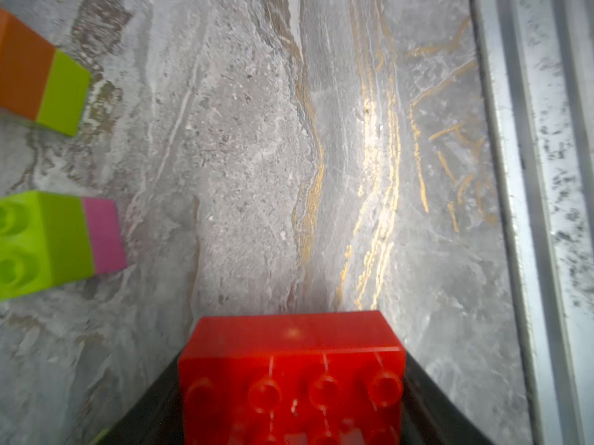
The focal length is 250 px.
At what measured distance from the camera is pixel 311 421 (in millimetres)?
65

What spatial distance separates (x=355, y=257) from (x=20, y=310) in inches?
6.38

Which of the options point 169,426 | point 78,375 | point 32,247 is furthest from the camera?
point 78,375

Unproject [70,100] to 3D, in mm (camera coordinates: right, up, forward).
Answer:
(-107, 54, 114)

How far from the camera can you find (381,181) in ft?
0.417

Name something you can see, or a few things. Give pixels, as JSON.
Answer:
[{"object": "red brick", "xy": [291, 378]}]

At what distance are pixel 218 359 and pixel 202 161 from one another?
9.1cm

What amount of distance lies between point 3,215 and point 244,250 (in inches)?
3.30

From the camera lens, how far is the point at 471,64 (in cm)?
13.0

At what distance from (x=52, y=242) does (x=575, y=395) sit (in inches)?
9.33

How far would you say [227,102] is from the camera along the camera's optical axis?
4.89 inches

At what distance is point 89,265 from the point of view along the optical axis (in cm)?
9.9

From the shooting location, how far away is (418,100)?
12.9 cm

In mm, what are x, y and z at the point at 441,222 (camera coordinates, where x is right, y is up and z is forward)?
(74, 0, 128)

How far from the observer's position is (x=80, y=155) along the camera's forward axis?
0.121m

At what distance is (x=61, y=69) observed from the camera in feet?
0.352

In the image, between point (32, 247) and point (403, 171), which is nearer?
point (32, 247)

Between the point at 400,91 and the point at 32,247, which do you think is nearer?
the point at 32,247
